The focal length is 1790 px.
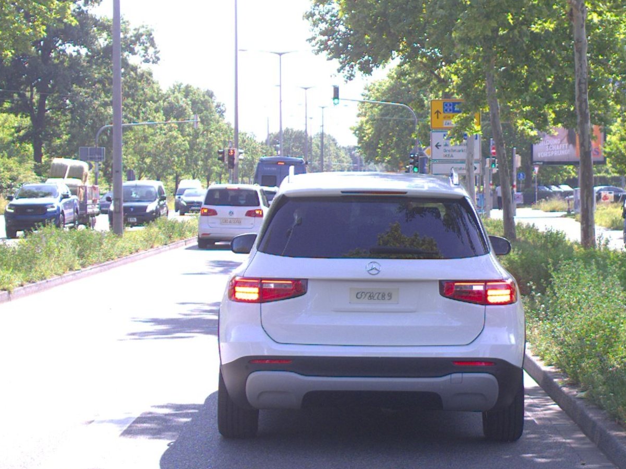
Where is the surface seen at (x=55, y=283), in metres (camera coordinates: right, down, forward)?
(-3.67, 0.69, 25.79)

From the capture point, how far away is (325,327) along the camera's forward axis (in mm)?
9995

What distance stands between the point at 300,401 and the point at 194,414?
2.30m

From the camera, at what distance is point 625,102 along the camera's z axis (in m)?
44.4

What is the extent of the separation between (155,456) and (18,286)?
45.0ft

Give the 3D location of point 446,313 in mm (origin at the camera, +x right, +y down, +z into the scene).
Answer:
(745, 441, 10014)

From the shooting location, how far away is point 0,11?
61.6m

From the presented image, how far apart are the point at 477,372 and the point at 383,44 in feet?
198

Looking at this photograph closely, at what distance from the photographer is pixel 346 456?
404 inches

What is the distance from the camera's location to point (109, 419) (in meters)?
11.8

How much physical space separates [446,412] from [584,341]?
4.65 m

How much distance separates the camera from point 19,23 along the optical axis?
57.8 meters

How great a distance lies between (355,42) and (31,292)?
160ft

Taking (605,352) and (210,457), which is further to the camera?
(605,352)

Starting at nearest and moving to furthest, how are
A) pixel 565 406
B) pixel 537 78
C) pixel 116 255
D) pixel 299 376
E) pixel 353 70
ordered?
1. pixel 299 376
2. pixel 565 406
3. pixel 116 255
4. pixel 537 78
5. pixel 353 70

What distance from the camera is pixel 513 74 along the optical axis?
135 feet

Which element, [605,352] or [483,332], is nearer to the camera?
[483,332]

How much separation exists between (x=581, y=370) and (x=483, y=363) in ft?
11.1

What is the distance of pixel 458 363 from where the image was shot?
32.6 ft

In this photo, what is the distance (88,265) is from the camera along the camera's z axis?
2967 centimetres

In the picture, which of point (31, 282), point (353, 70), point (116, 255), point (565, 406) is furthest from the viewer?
point (353, 70)

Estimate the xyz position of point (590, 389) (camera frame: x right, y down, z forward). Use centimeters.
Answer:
(199, 110, 1281)
